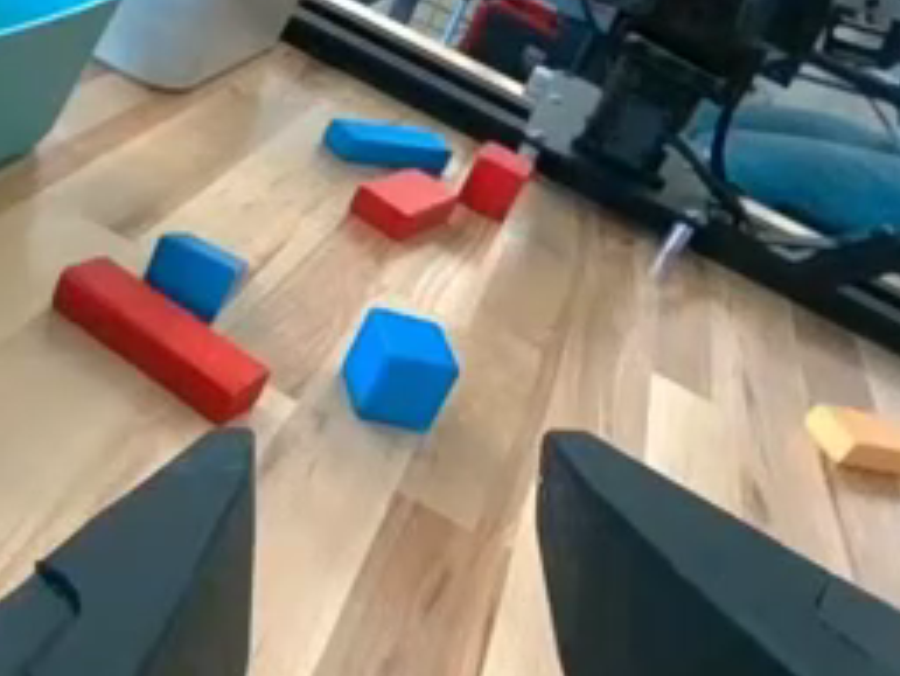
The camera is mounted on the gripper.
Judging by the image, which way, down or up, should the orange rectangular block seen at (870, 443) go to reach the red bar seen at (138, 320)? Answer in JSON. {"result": "up"}
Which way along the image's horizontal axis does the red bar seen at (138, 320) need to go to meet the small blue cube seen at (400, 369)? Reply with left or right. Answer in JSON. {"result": "right"}
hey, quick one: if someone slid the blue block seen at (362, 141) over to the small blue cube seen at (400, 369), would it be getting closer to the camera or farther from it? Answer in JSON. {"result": "closer"}
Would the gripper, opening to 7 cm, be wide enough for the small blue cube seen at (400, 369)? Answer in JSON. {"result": true}
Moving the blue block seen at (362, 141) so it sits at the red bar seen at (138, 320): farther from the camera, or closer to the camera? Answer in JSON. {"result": "closer"}
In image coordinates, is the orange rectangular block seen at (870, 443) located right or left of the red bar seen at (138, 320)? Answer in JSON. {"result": "right"}
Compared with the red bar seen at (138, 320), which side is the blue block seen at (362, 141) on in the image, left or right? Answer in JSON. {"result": "right"}
